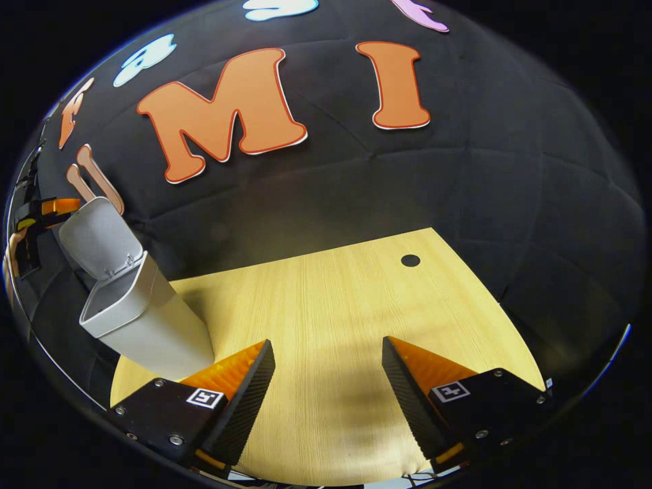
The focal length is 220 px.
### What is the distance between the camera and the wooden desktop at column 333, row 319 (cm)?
The wooden desktop at column 333, row 319 sits about 48.6 cm away.

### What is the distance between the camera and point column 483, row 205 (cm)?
Point column 483, row 205 sits about 63.9 cm away.

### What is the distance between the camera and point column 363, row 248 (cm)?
Point column 363, row 248 sits about 70.4 cm away.

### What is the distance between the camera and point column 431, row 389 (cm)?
Point column 431, row 389 sits about 6.8 cm away.

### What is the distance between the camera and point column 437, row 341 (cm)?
Point column 437, row 341 sits about 36.4 cm away.

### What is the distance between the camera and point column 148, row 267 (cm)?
Point column 148, row 267 sits about 33.0 cm away.

